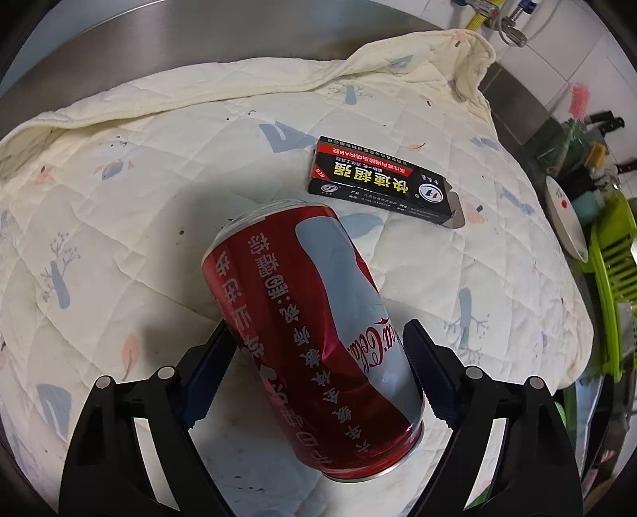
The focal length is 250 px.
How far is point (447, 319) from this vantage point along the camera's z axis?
153 millimetres

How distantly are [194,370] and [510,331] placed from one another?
0.768 feet

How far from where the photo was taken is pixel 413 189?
163 millimetres

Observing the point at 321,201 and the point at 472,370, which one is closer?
the point at 472,370

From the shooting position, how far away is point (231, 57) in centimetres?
19.2

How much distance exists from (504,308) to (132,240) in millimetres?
293

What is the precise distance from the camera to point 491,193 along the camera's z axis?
22.7 centimetres

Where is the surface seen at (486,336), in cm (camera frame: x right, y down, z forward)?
(13.2, 6.4, 15.6)

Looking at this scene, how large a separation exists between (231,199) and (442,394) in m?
0.155

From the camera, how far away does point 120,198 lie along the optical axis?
128 millimetres

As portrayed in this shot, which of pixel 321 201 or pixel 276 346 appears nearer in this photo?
pixel 276 346

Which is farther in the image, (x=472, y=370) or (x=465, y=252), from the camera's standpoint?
(x=465, y=252)

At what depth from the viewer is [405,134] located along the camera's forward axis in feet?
0.734

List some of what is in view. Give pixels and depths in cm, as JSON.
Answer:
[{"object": "quilted cloth", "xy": [139, 167], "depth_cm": 14.0}, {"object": "red cola can", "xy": [311, 330], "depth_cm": 7.7}, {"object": "flat black cardboard box", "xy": [382, 187], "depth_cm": 15.7}]

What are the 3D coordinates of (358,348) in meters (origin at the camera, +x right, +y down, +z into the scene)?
(0.013, 0.031, 0.079)

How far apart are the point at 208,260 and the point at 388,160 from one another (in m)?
0.144

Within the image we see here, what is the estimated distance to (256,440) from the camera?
3.94 inches

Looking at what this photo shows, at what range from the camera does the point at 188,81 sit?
0.165m
